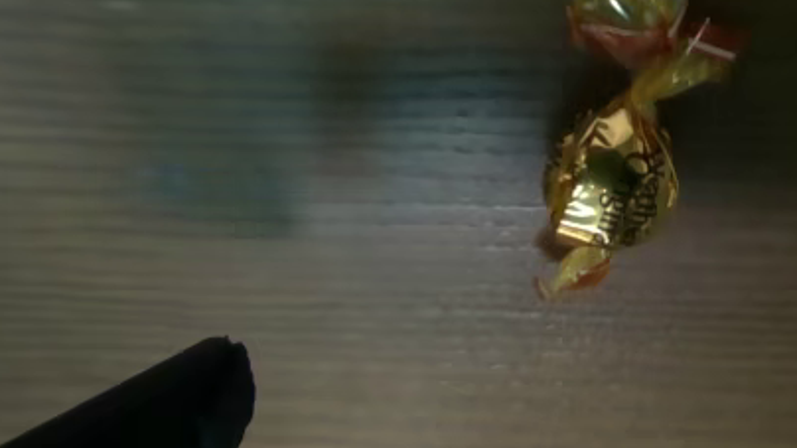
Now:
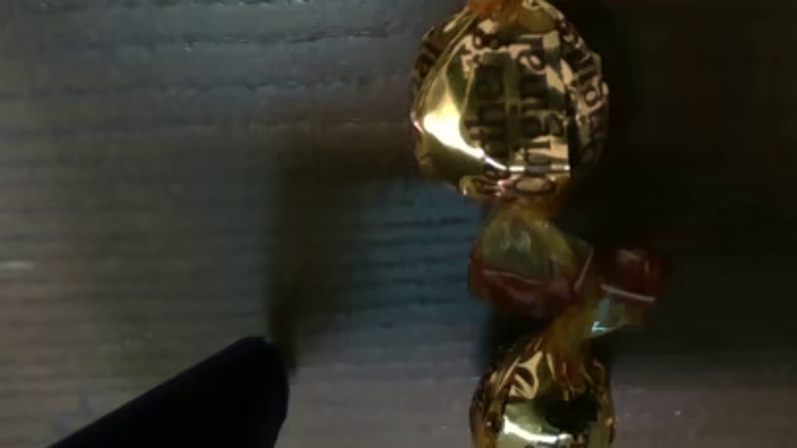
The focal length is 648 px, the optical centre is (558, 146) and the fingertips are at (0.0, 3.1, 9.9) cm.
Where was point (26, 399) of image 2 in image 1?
[116, 149]
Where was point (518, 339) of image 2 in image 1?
[597, 104]
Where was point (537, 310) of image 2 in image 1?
[627, 63]
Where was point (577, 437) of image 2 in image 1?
[648, 187]
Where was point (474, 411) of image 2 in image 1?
[548, 174]
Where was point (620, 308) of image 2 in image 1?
[702, 65]
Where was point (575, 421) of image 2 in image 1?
[645, 174]
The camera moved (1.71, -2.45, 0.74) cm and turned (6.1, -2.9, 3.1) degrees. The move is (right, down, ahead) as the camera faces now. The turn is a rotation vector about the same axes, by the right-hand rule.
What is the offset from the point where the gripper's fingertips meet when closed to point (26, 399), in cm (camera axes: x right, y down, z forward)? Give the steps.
Match in image 1: (116, 149)
Lens distortion: small
Without the rotation = (116, 149) rotated by (-6.1, 2.9, -3.1) degrees = (162, 240)
Shift in y = 240 − 399 = -159 px
Pixels from centre = 240 − 146 = 94 px
Depth = (focal length × move down − pixels from centre × move ahead) / shift = (648 × (-2.45) − 94 × 0.74) / (-159) = (-1587.6 − 69.56) / (-159) = -1657.16 / (-159) = 10.4 cm
Right of the camera = (x − centre x) × depth / focal length = (26 − 558) × 10.4 / 648 = -8.5 cm
Down from the camera = (y − centre y) × depth / focal length = (399 − 146) × 10.4 / 648 = 4.1 cm
Offset = (right, down, depth) − fingertips = (-8.5, 4.1, 10.4) − (0.0, 3.1, 9.9) = (-8.5, 1.0, 0.5) cm
Between the fingers? no
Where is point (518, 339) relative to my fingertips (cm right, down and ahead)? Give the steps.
Match in image 1: (597, 104)
Lens distortion: small
Without the rotation = (597, 104) rotated by (-6.1, 2.9, -3.1) degrees = (630, 170)
Shift in y = 170 − 339 = -169 px
Pixels from centre = 170 − 146 = 24 px
Depth = (focal length × move down − pixels from centre × move ahead) / shift = (648 × (-2.45) − 24 × 0.74) / (-169) = (-1587.6 − 17.76) / (-169) = -1605.36 / (-169) = 9.5 cm
Right of the camera = (x − centre x) × depth / focal length = (518 − 558) × 9.5 / 648 = -0.6 cm
Down from the camera = (y − centre y) × depth / focal length = (339 − 146) × 9.5 / 648 = 2.8 cm
Offset = (right, down, depth) − fingertips = (-0.6, 2.8, 9.5) − (0.0, 3.1, 9.9) = (-0.6, -0.3, -0.4) cm
Between the fingers? yes
